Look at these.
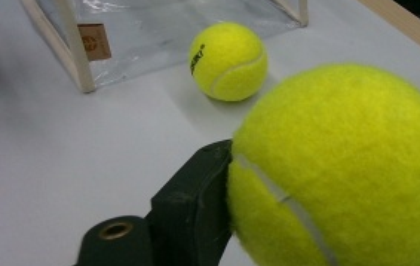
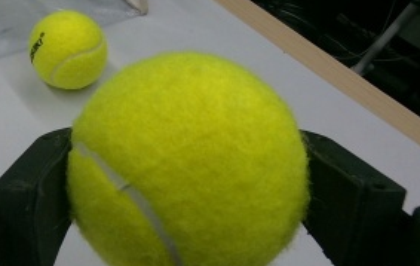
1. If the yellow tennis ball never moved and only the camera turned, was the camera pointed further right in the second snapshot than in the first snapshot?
Yes.
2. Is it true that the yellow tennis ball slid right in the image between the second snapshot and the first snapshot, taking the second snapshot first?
Yes.
